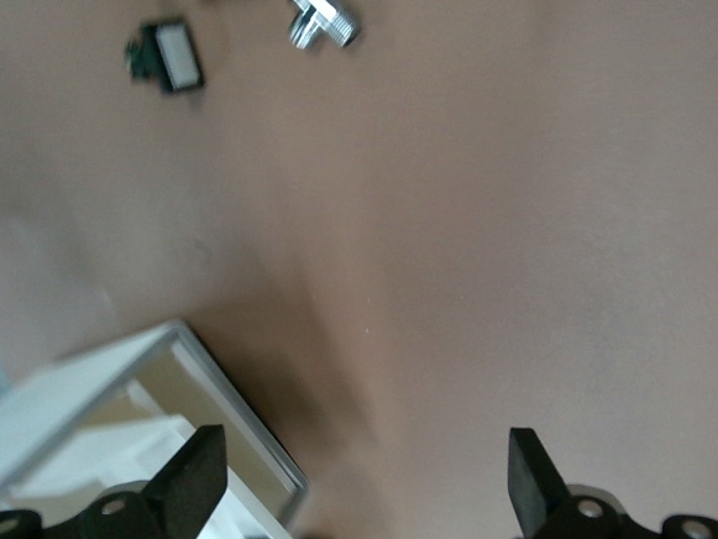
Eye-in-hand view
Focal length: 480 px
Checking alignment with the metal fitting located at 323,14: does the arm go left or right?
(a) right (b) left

(b) left

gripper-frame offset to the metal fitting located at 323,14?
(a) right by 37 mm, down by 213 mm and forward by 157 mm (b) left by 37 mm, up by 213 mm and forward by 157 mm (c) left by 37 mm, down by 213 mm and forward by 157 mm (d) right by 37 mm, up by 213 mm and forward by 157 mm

(b) left by 37 mm, up by 213 mm and forward by 157 mm

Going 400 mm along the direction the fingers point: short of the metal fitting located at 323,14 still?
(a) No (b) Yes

(a) No

